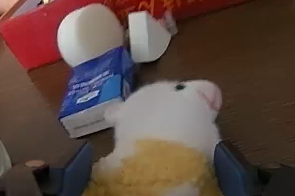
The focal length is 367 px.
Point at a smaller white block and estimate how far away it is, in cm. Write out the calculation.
Location: (147, 36)
Endpoints: (147, 12), (153, 61)
Size in pixels = sqrt((153 - 147)^2 + (61 - 12)^2) = 49 px
Real size ≈ 4.3 cm
Depth = focal length * real size / size in pixels = 367 * 4.3 / 49 = 32.2 cm
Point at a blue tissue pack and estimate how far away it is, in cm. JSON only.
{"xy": [98, 91], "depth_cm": 27.3}
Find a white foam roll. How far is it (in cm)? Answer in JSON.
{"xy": [89, 35], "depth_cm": 33.0}
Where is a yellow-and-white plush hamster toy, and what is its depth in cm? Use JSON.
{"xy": [169, 150], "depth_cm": 14.3}
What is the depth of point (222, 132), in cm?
22.2
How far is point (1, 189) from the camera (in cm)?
9.5
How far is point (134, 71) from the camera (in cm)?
32.0
